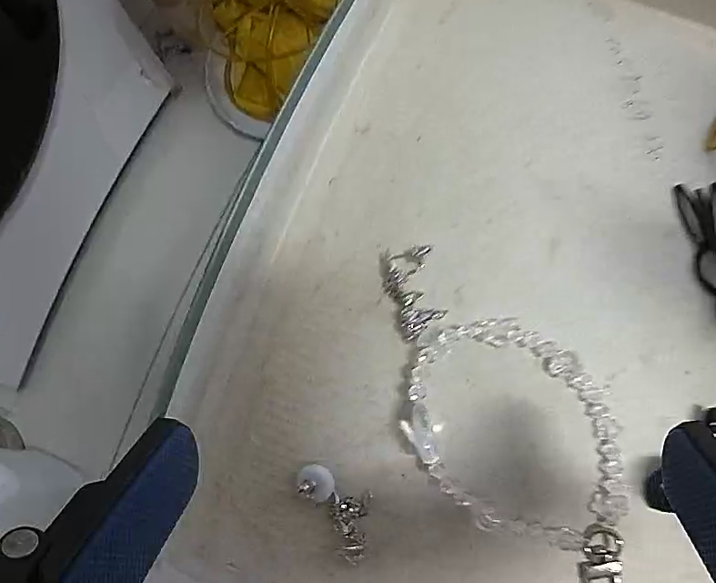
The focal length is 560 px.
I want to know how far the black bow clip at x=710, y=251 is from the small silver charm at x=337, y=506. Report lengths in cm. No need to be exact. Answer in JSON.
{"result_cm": 15}

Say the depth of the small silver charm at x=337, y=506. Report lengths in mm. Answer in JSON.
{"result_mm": 171}

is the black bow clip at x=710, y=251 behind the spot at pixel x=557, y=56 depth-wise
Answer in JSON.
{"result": false}

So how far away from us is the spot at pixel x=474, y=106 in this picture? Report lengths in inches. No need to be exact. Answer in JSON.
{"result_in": 8}

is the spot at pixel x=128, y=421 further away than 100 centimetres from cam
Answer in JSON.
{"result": false}

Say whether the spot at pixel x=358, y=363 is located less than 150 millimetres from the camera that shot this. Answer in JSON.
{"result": false}

